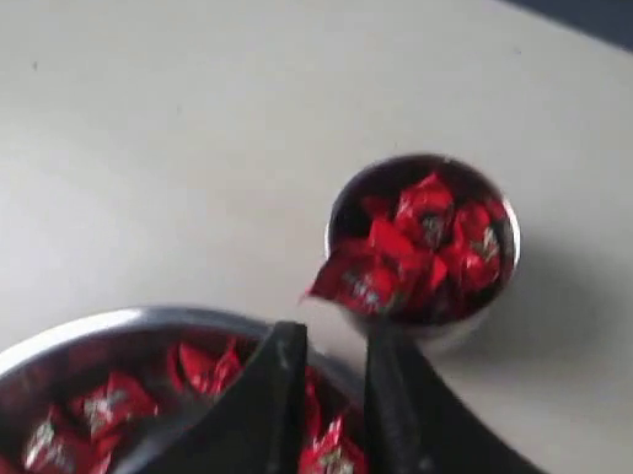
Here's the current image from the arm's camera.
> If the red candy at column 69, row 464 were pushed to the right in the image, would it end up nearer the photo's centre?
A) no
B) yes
B) yes
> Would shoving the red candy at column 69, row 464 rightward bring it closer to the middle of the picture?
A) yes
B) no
A) yes
